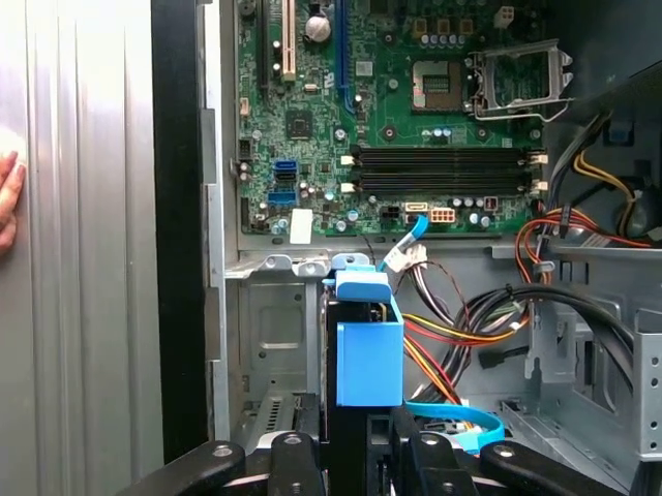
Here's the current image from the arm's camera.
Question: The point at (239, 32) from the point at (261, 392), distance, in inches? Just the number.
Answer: 11.5

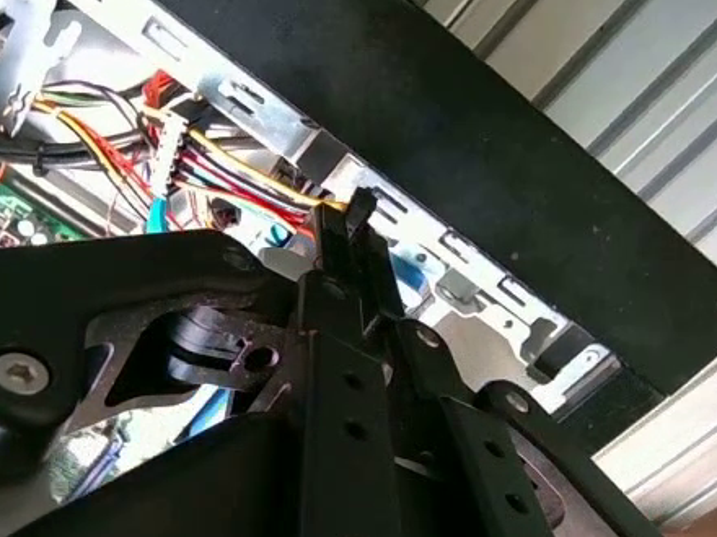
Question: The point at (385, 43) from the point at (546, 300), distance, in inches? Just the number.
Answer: 3.2

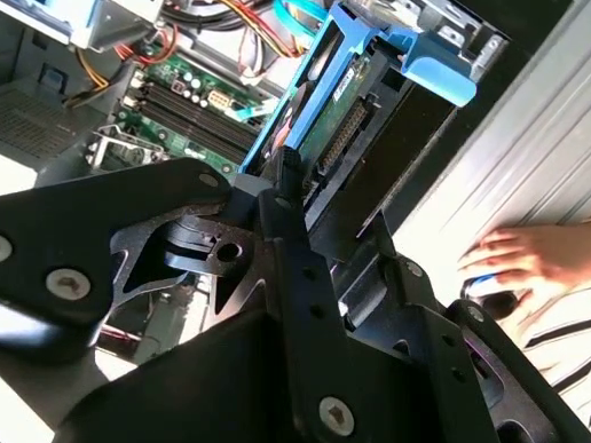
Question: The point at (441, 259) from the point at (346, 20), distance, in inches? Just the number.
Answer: 17.8

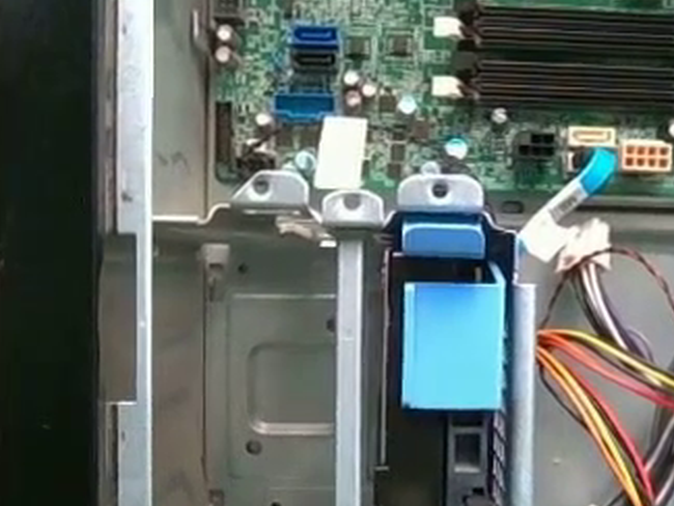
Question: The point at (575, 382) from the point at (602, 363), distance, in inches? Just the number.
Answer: 0.5

